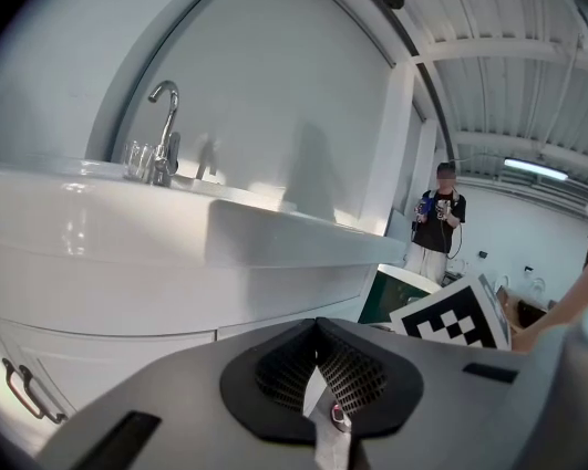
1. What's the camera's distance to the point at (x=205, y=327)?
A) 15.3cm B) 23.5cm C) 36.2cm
A)
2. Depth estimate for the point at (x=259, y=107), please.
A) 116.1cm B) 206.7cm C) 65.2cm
C)
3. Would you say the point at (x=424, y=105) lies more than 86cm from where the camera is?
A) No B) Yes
B)
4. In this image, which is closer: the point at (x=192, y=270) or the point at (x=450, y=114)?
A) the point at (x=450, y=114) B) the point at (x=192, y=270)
B)
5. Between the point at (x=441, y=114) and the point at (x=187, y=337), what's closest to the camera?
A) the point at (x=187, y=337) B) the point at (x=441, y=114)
A)
